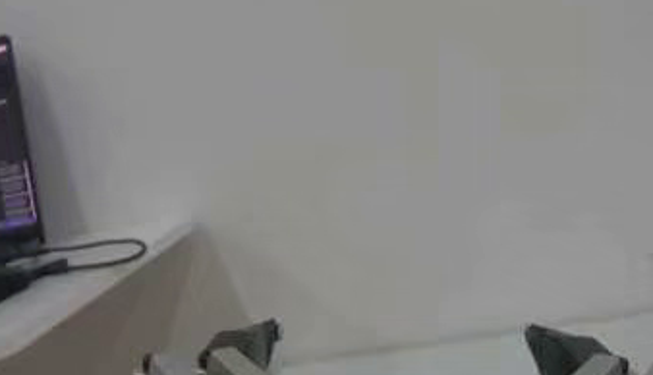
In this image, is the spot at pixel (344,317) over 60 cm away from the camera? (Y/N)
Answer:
Y
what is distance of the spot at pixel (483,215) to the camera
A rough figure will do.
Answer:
Roughly 70 cm.
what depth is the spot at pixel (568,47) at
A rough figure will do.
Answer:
Estimated at 65 cm.
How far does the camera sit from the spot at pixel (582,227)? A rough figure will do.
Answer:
It's 68 cm away.
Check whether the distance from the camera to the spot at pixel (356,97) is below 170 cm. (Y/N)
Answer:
Y
